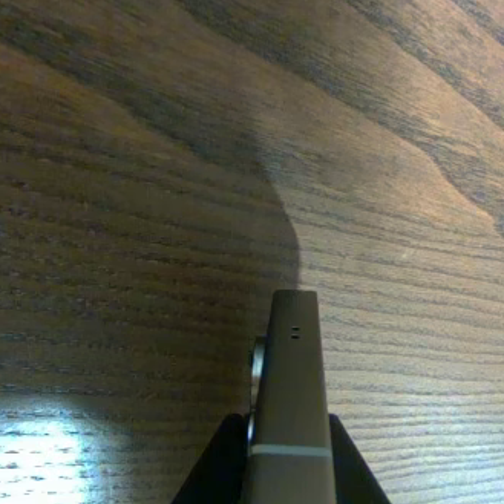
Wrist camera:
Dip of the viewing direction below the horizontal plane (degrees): 60
